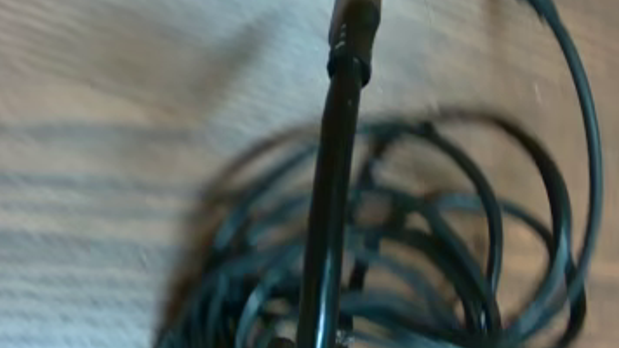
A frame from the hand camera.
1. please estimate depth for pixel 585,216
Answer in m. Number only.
0.226
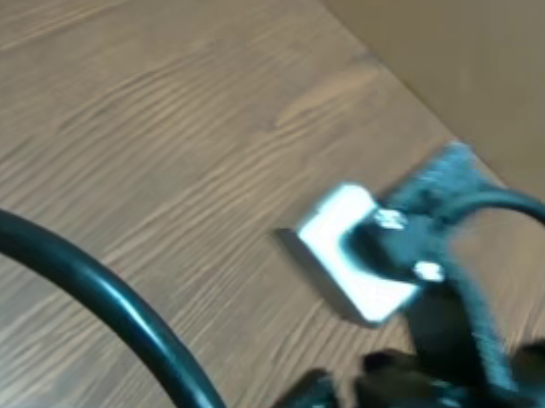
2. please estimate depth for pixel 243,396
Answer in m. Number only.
0.540
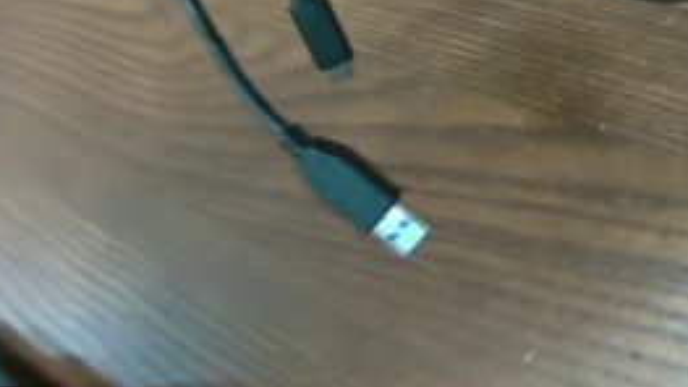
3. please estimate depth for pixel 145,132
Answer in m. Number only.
0.446
